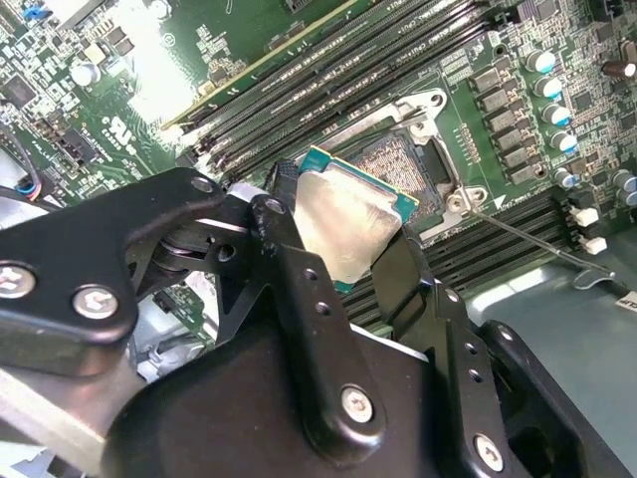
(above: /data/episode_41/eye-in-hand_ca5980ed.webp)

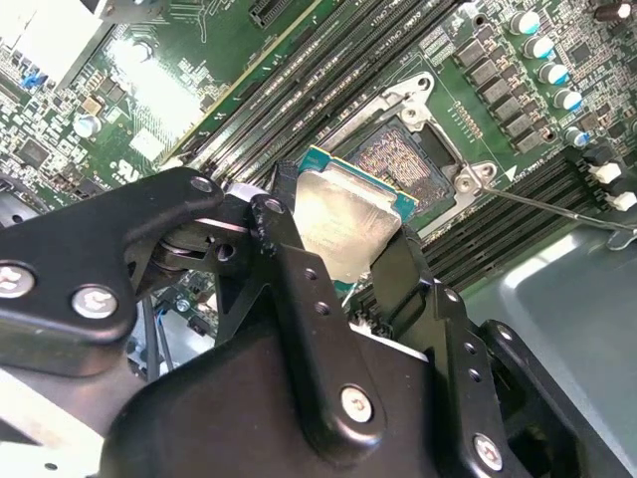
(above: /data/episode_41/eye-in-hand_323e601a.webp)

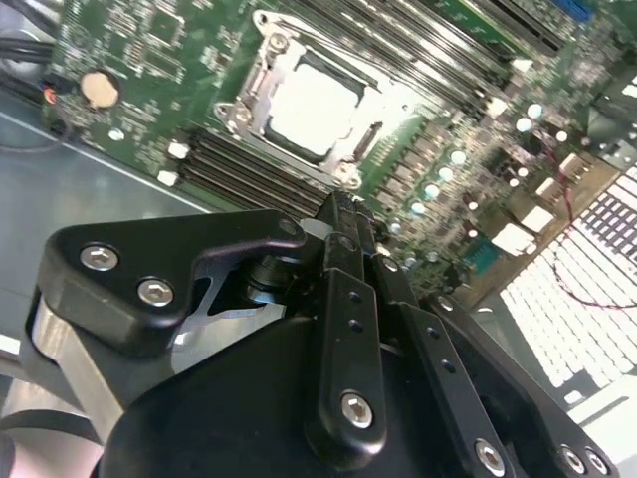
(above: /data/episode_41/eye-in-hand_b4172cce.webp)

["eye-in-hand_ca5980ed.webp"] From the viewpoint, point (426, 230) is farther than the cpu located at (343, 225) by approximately 70 millimetres.
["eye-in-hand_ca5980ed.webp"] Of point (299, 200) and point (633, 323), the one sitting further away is point (633, 323).
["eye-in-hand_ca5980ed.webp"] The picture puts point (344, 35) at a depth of 163 millimetres.
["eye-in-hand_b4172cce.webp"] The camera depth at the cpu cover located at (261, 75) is 220 millimetres.
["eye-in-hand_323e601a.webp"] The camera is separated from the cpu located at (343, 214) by 142 millimetres.
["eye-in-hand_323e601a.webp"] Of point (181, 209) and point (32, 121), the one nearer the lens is point (181, 209).
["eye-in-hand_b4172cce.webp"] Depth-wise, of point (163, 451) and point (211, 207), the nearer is point (163, 451).
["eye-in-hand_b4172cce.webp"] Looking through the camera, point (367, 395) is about 66 millimetres away.
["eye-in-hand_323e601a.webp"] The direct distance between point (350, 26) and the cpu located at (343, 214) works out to 82 millimetres.
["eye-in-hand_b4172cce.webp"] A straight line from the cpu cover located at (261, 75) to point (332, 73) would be 40 millimetres long.
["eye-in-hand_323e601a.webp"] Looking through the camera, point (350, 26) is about 163 millimetres away.
